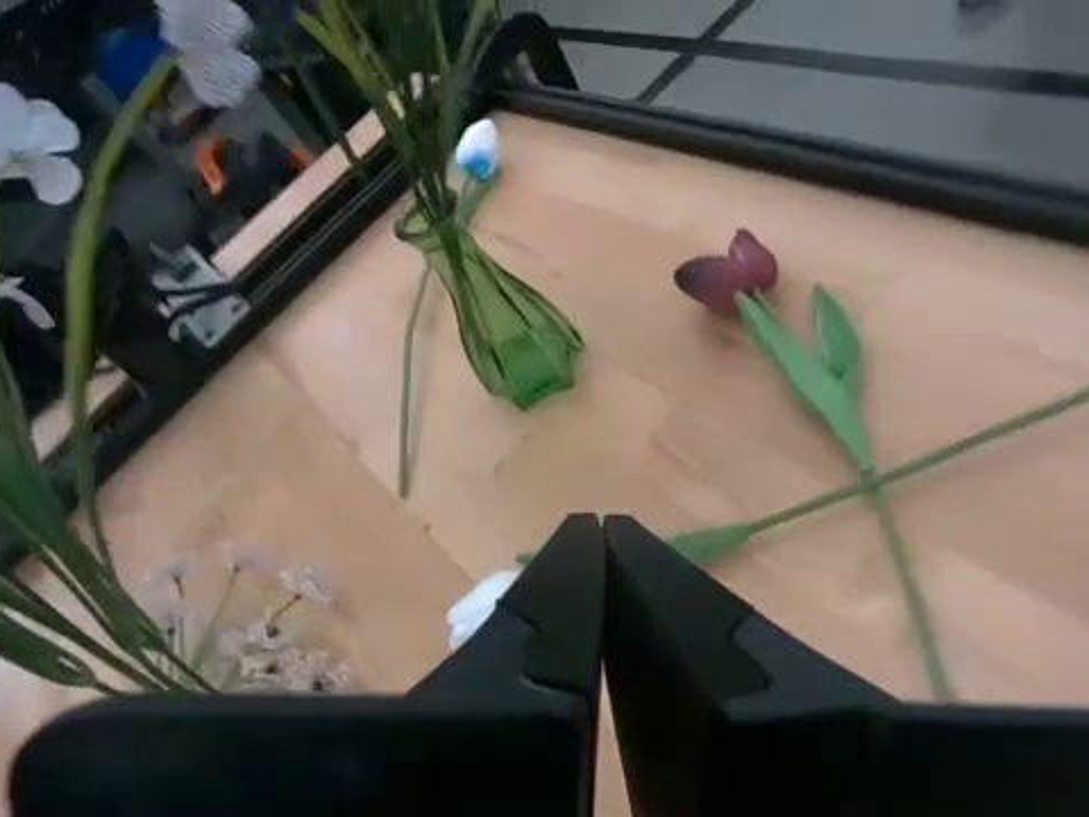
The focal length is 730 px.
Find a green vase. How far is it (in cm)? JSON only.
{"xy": [522, 343], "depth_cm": 41.0}
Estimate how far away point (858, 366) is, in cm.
34.8
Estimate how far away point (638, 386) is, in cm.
40.6
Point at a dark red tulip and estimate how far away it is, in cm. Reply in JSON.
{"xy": [715, 275], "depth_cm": 38.6}
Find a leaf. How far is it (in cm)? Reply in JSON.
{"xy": [840, 343], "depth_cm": 35.1}
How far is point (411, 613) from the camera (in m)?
0.385
